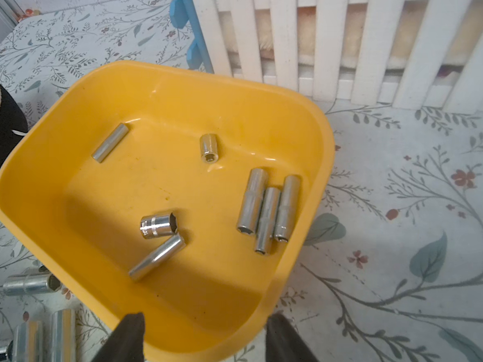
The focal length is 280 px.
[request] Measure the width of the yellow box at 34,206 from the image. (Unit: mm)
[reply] 170
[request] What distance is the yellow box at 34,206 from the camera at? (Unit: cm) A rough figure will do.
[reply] 25
